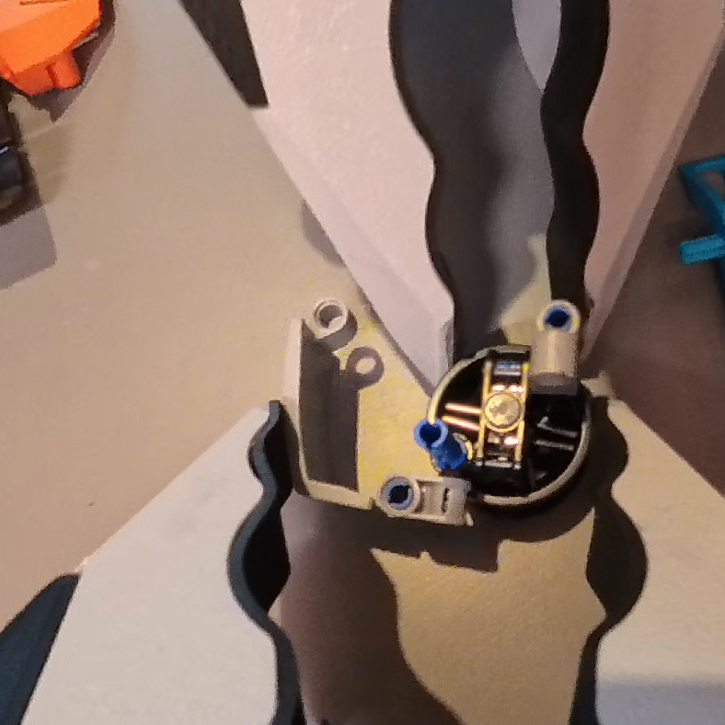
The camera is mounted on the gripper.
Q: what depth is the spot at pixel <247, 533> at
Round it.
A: 10 centimeters.
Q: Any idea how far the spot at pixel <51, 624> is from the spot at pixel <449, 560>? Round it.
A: 8 centimeters.
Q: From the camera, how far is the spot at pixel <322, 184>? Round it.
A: 12 centimeters.
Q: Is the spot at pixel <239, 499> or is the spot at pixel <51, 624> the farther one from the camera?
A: The spot at pixel <239, 499>.
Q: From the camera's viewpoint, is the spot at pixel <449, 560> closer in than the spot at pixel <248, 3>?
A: Nope.
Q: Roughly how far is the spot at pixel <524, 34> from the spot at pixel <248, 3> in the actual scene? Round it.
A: 8 centimeters.
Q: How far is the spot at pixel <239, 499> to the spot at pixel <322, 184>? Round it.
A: 5 centimeters.
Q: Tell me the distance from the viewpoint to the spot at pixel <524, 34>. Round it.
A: 16 centimeters.
